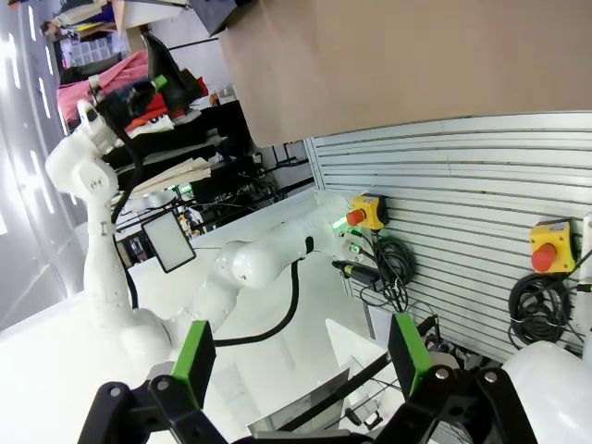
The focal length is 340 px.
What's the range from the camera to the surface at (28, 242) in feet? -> 8.3 feet
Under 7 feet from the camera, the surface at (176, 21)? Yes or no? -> No
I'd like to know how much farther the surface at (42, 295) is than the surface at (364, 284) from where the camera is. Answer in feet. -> 4.8 feet
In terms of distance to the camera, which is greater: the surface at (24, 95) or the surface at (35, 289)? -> The surface at (24, 95)
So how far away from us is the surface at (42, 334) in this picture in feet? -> 3.7 feet
